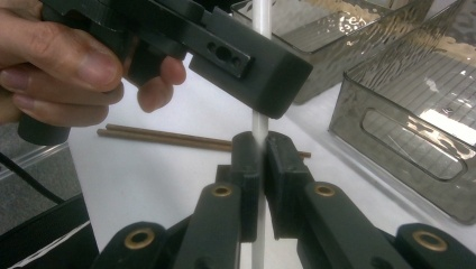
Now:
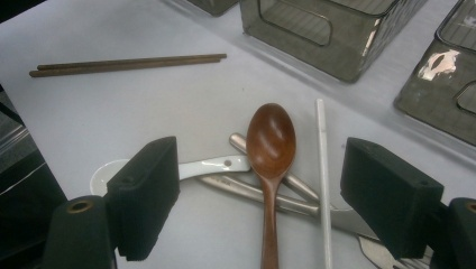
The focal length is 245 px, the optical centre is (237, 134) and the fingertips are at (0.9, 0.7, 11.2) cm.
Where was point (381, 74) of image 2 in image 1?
out of view
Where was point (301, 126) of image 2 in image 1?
out of view
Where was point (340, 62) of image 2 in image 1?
[457, 199]
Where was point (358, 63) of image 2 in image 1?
out of view
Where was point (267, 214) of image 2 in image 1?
out of view
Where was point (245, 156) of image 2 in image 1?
out of view
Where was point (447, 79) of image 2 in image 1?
out of view
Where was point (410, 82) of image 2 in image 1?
out of view
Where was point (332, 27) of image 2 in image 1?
[468, 168]
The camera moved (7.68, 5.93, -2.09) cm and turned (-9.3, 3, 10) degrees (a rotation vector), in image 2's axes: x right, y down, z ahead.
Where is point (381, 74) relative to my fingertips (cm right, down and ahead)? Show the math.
Match in image 1: out of view, so can't triangulate
Depth ≈ 24.5 cm
Right of the camera = (x - centre x) · depth / focal length = (381 - 237) · 24.5 / 245 = 14.4 cm
Down from the camera = (y - centre y) · depth / focal length = (74 - 134) · 24.5 / 245 = -6.0 cm
Offset = (right, down, depth) - fingertips = (14.4, -6.0, 24.5) - (0.9, 0.7, 11.2) = (13.5, -6.7, 13.3) cm
Is that point where the fingertips would close? no
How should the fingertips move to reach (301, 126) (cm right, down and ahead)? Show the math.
Match in image 1: out of view, so can't triangulate
Depth ≈ 22.8 cm
Right of the camera = (x - centre x) · depth / focal length = (301 - 237) · 22.8 / 245 = 6.0 cm
Down from the camera = (y - centre y) · depth / focal length = (126 - 134) · 22.8 / 245 = -0.7 cm
Offset = (right, down, depth) - fingertips = (6.0, -0.7, 22.8) - (0.9, 0.7, 11.2) = (5.1, -1.4, 11.6) cm
Is that point where the fingertips would close? no
